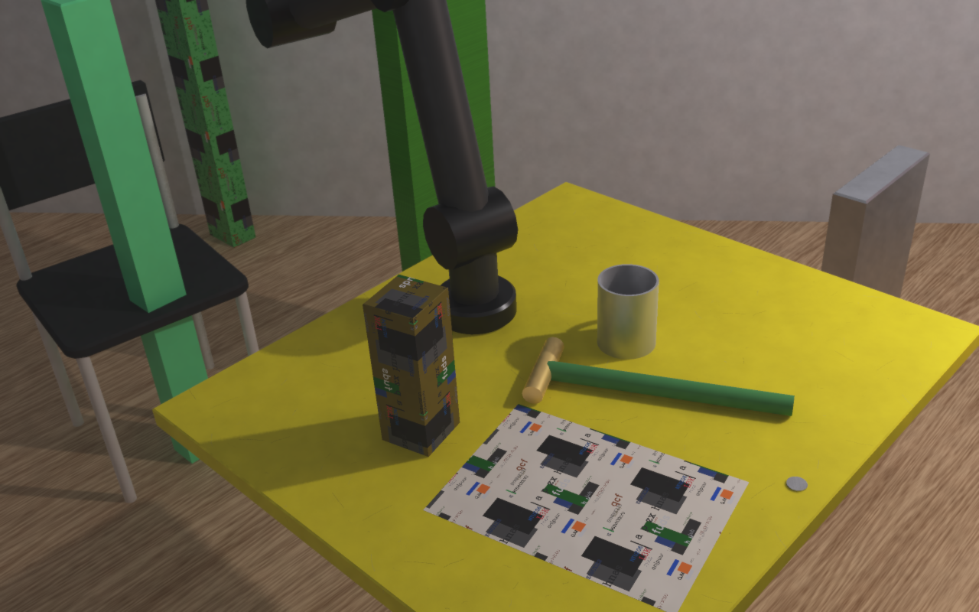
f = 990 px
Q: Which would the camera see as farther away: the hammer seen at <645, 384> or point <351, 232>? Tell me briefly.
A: The more distant is point <351, 232>.
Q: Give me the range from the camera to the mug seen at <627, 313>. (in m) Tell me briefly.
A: 1.27 meters, roughly.
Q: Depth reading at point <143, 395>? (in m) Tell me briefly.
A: I'd say 2.75 meters.
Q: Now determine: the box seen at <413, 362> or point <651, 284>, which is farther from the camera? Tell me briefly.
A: Point <651, 284> is deeper.
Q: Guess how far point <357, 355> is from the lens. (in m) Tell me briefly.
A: About 1.35 meters.
